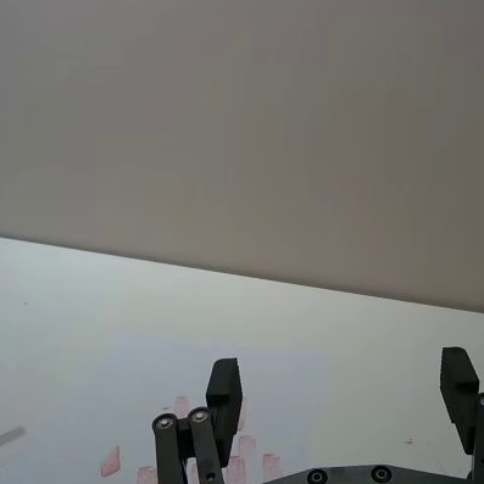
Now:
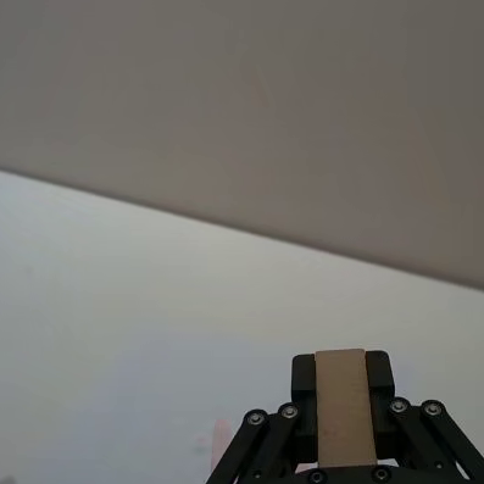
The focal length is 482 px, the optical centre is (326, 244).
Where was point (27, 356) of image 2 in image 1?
[26, 357]
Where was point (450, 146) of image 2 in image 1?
[347, 188]
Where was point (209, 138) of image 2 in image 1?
[169, 194]
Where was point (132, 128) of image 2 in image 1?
[107, 191]
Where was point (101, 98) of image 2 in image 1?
[83, 168]
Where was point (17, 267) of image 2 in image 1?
[13, 300]
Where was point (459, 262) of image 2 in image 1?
[366, 277]
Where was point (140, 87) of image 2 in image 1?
[115, 158]
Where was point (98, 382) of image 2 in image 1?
[83, 369]
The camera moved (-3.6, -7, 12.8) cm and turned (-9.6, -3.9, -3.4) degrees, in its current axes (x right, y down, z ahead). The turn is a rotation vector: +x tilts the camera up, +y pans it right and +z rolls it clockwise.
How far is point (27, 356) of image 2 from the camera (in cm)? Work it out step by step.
Match in image 1: (26, 357)
Lens distortion: small
With the camera's turn undone = (26, 357) rotated by (9.6, 3.9, 3.4) degrees = (72, 256)
Disparity in y = 256 − 356 = -100 px
Pixels from centre = 256 − 244 = 12 px
Depth = (focal length × move down − pixels from centre × move ahead) / disparity = (482 × (-7) − 12 × 12.8) / (-100) = (-3374 − 153.6) / (-100) = -3527.6 / (-100) = 35.3 cm
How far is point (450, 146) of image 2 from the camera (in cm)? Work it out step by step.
Match in image 1: (347, 188)
Lens distortion: small
With the camera's turn undone = (347, 188) rotated by (9.6, 3.9, 3.4) degrees = (387, 106)
Disparity in x = 387 − 450 = -63 px
Pixels from centre = 387 − 326 = 61 px
Depth = (focal length × move right − pixels from centre × move ahead) / disparity = (482 × (-3.6) − 61 × 12.8) / (-63) = (-1735.2 − 780.8) / (-63) = -2516 / (-63) = 39.9 cm
